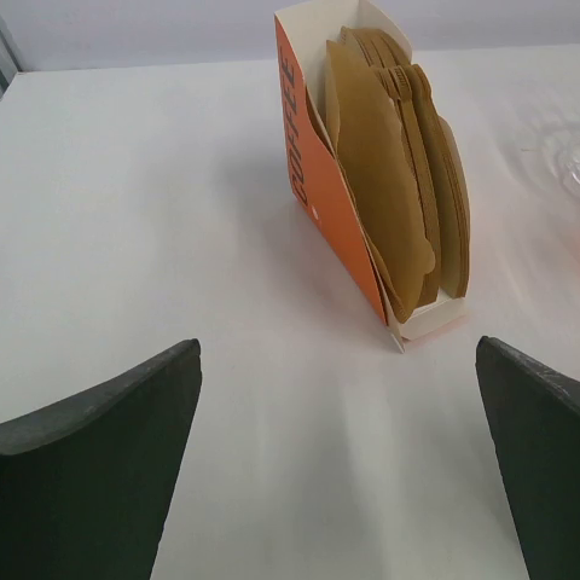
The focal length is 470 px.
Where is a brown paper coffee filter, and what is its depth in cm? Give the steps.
Pixel: (366, 138)
Opposite edges: (334, 42), (421, 289)
Span in pixels = sqrt((421 - 334)^2 + (289 - 42)^2) = 262 px
Real span ≈ 13.2 cm
Distance from the camera = focal length * real span / span in pixels = 470 * 13.2 / 262 = 23.7 cm
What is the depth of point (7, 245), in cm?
31.1
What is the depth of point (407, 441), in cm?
23.0
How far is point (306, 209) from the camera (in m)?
0.32
